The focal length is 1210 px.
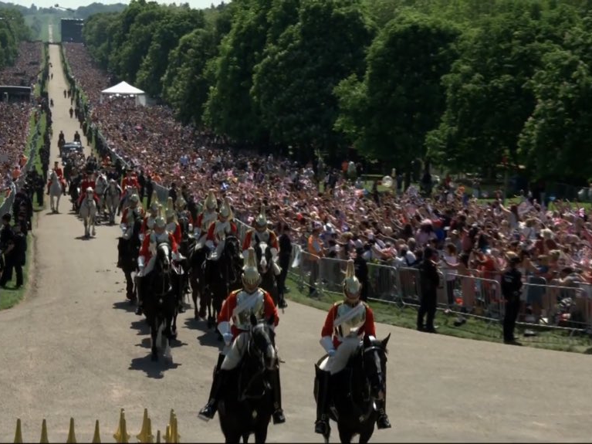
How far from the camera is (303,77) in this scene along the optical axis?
62308mm

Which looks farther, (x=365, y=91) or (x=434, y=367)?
(x=365, y=91)

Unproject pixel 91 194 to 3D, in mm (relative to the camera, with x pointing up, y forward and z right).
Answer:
(922, 40068, -6784)

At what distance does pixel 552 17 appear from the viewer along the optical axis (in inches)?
1819

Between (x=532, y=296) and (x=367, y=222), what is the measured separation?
610cm

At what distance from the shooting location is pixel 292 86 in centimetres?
6233

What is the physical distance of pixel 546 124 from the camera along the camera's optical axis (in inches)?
1508

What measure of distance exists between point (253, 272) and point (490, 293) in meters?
9.40

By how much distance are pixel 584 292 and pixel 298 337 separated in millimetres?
5128

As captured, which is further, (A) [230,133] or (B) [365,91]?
(A) [230,133]

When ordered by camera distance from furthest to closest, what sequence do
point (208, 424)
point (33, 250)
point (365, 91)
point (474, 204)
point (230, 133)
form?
point (230, 133)
point (365, 91)
point (33, 250)
point (474, 204)
point (208, 424)

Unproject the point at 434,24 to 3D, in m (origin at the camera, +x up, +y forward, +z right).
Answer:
(8.62, 53.07, 6.06)

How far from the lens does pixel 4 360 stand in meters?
19.8

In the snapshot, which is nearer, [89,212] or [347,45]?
[89,212]

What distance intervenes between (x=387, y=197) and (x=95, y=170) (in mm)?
24362

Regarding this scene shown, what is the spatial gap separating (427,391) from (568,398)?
198cm

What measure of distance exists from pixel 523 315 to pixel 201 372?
6.04 meters

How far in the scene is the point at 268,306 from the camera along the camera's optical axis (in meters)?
13.6

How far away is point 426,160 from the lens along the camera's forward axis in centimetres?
5174

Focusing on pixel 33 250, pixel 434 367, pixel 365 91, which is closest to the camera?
pixel 434 367

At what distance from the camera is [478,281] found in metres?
22.3

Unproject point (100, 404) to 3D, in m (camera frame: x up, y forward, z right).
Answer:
(-2.54, 16.88, -2.73)

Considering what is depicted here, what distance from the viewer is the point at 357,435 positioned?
13.7 m
